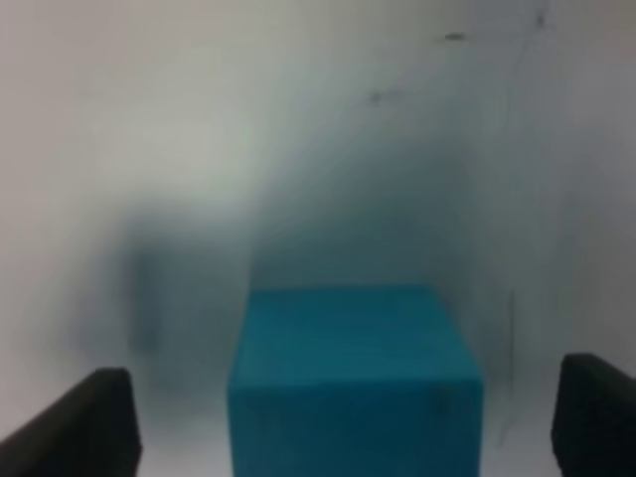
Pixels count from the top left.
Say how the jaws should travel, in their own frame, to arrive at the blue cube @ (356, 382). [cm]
Right by 0.2 centimetres, up by 1.7 centimetres, back by 2.1 centimetres

